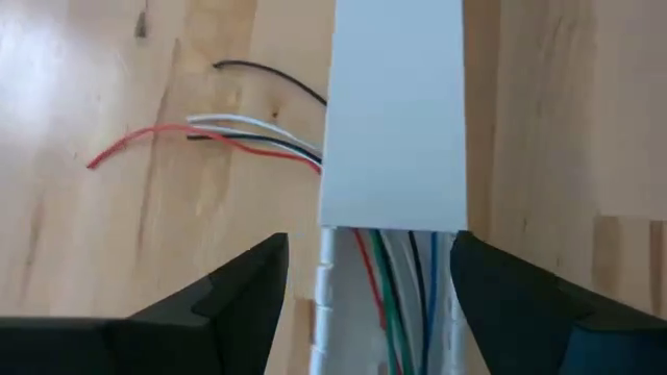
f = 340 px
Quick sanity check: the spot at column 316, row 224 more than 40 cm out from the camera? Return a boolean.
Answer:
false
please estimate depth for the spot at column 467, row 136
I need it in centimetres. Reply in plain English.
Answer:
Around 16.2 cm.
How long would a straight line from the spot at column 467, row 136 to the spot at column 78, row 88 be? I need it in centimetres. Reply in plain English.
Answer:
Roughly 22.2 cm.
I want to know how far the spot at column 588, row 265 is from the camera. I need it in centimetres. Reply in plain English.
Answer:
Around 14.6 cm.
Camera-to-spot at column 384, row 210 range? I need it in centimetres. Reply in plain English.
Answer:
The spot at column 384, row 210 sits about 11.2 cm away.
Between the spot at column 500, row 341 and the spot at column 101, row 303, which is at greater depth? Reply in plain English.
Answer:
The spot at column 101, row 303 is the farther one.
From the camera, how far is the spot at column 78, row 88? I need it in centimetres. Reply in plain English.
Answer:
Looks like 19.8 cm.
